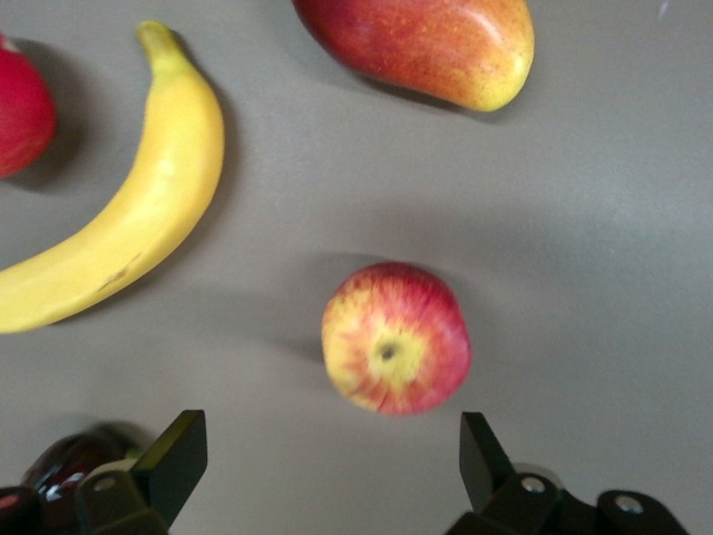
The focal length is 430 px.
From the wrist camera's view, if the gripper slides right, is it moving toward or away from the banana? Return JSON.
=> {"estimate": "away from"}
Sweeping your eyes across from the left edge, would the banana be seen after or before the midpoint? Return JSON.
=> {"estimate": "before"}
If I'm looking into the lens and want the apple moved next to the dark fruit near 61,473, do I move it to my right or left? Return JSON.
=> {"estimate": "right"}
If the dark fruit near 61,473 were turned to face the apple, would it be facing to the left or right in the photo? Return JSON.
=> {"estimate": "right"}
